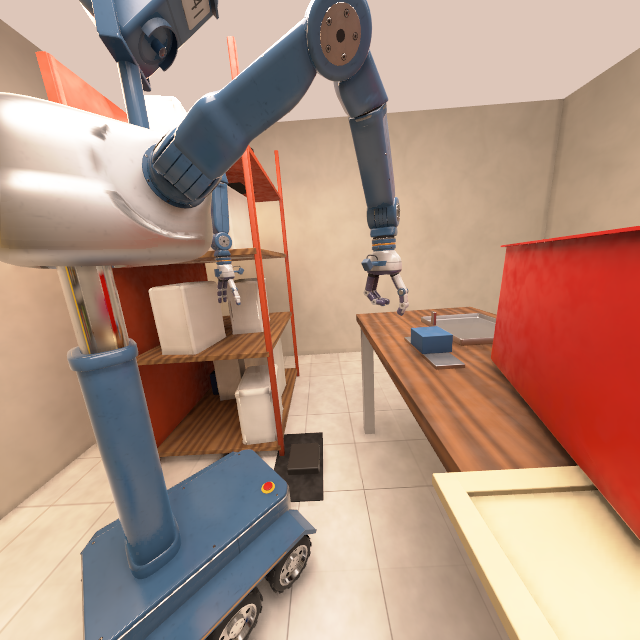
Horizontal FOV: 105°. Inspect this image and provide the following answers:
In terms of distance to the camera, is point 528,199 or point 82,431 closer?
point 82,431

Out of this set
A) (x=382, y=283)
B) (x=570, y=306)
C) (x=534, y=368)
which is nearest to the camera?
(x=570, y=306)

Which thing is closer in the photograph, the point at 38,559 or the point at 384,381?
the point at 38,559

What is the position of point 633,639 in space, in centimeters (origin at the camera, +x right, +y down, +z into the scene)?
(24.0, 24.5, 18.8)

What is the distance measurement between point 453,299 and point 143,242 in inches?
112.48

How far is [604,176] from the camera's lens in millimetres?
1978

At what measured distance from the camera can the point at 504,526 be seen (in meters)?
0.27

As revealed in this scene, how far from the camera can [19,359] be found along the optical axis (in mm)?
1226

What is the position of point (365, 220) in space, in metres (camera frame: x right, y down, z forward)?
(0.466, -1.019, 2.506)

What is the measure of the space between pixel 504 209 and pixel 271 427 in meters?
2.96

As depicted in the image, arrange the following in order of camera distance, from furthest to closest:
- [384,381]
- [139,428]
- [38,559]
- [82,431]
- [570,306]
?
[384,381]
[82,431]
[38,559]
[139,428]
[570,306]

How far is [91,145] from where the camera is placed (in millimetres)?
429

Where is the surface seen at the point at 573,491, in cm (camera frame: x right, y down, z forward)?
(31.4, 21.2, 30.3)

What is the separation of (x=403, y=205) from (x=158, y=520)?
279.1 centimetres

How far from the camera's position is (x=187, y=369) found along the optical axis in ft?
5.72

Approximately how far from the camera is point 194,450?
135.7 cm

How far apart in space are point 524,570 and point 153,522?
80.7cm

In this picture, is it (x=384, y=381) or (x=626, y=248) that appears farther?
(x=384, y=381)

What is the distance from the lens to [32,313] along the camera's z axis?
129.3 centimetres

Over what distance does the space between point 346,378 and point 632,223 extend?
8.080ft

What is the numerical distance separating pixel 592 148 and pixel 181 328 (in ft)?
11.23

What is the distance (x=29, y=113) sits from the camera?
1.254 feet

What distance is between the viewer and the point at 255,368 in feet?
5.15
